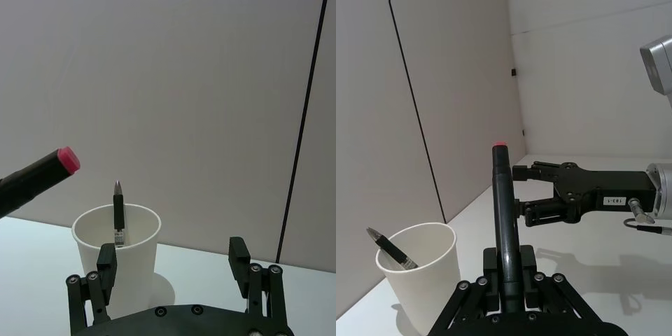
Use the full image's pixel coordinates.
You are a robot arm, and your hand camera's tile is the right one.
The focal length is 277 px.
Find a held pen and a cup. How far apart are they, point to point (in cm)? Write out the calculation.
Held pen: at (502, 209), depth ~ 17.7 cm
Cup: at (423, 276), depth ~ 27.4 cm
Offset in the image plane ~ 11.3 cm
Depth offset = 27.4 - 17.7 = 9.7 cm
Total distance = sqrt(offset in the image plane**2 + depth offset**2) = sqrt(11.3**2 + 9.7**2) = 14.9 cm
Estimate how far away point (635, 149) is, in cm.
70.2
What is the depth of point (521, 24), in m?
0.707
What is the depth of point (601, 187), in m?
0.276
